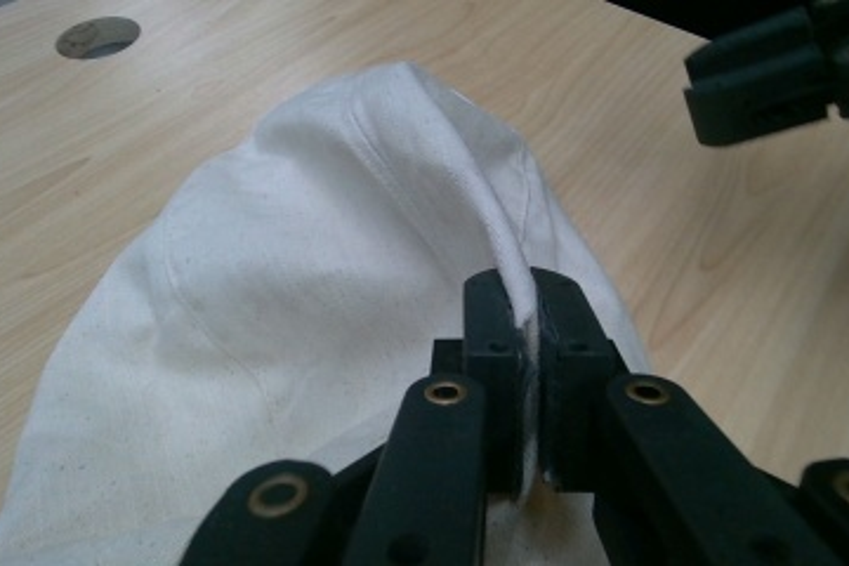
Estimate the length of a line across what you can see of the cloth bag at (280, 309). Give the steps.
True size ≈ 19.8 cm
Edge pixels: (30, 412), (554, 197)
Apparent size = √((554 − 30)² + (412 − 197)²) = 566 px
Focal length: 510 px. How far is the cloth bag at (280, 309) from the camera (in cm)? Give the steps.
Depth = focal length × true size / apparent size = 510 × 19.8 / 566 = 17.8 cm
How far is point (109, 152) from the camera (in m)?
0.26
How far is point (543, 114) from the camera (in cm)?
28.5
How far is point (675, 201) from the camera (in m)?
0.25
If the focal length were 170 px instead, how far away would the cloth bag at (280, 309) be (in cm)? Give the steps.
Depth = focal length × true size / apparent size = 170 × 19.8 / 566 = 5.9 cm
